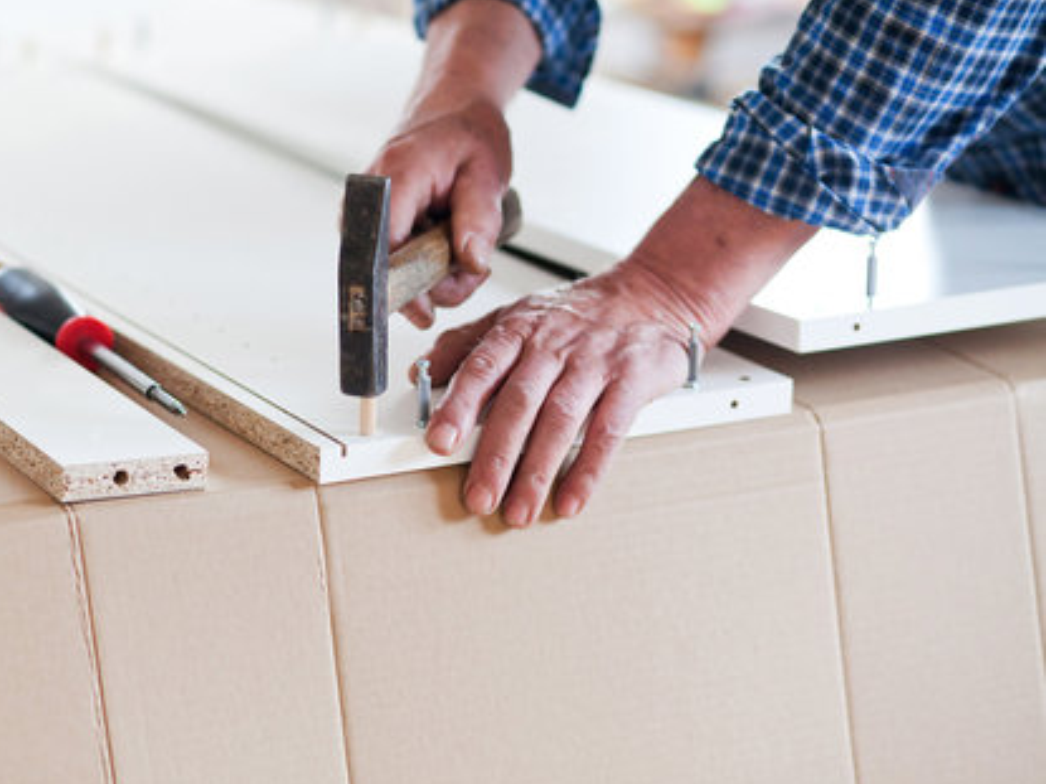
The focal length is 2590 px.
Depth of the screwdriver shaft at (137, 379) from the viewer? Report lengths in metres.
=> I'd estimate 1.302 metres.
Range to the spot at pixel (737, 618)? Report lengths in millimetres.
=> It's 1280 millimetres away.
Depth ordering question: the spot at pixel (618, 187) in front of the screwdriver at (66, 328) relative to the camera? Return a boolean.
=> false
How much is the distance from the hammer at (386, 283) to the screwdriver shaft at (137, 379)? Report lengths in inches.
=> It comes to 6.3 inches.
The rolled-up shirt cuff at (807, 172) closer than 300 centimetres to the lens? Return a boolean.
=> true
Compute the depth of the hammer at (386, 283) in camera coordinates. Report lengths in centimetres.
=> It's 121.1 centimetres away.
